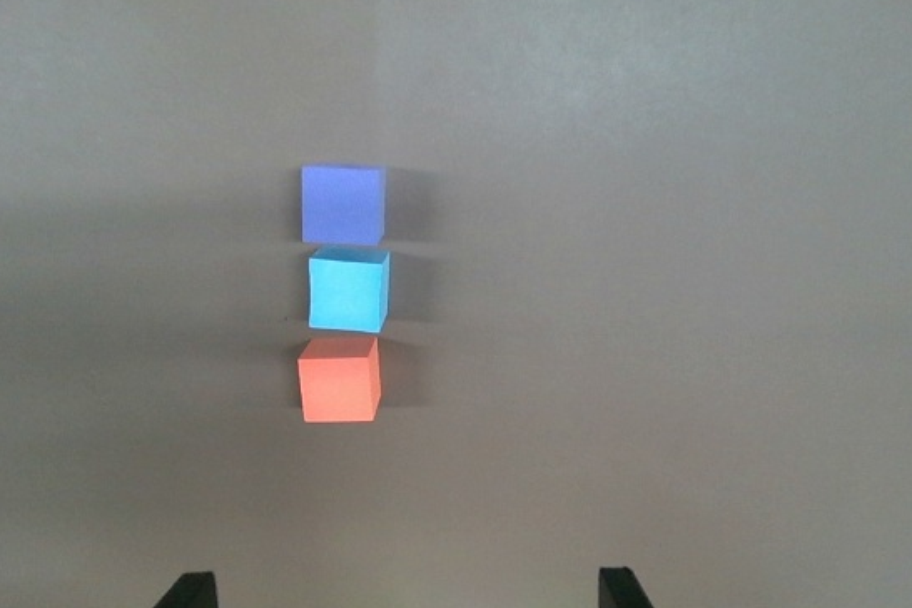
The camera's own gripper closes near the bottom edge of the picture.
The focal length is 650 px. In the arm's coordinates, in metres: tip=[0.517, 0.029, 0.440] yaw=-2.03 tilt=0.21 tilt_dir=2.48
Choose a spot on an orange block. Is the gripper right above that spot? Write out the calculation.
Orange block: pixel (338, 366)
Where the gripper would land: (455, 253)
Error right in the picture: about -0.101 m
Error up in the picture: about -0.089 m
Picture right, in the arm's axes = (cos(yaw), sin(yaw)) = (cos(-2.03), sin(-2.03)) = (-0.443, -0.896)
Picture up, in the arm's axes = (-sin(yaw), cos(yaw)) = (0.896, -0.443)
Move = error right * picture right + error up * picture up = -0.101 * (-0.443, -0.896) + (-0.089) * (0.896, -0.443) = (-0.035, 0.130) m
Goal = tip + move = (0.517, 0.029) + (-0.035, 0.130) = (0.482, 0.159) m
Distance to move = sqrt((-0.035)^2 + 0.130^2) = 0.135 m
Lined up (within 0.02 m)? 0.135 >= 0.02, so no
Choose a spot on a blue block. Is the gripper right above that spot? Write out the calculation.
Blue block: pixel (349, 276)
Where the gripper would land: (455, 253)
Error right in the picture: about -0.086 m
Error up in the picture: about -0.009 m
Picture right, in the arm's axes = (cos(yaw), sin(yaw)) = (cos(-2.03), sin(-2.03)) = (-0.443, -0.896)
Picture up, in the arm's axes = (-sin(yaw), cos(yaw)) = (0.896, -0.443)
Move = error right * picture right + error up * picture up = -0.086 * (-0.443, -0.896) + (-0.009) * (0.896, -0.443) = (0.030, 0.081) m
Goal = tip + move = (0.517, 0.029) + (0.030, 0.081) = (0.547, 0.110) m
Distance to move = sqrt(0.030^2 + 0.081^2) = 0.086 m
Lined up (within 0.02 m)? 0.086 >= 0.02, so no
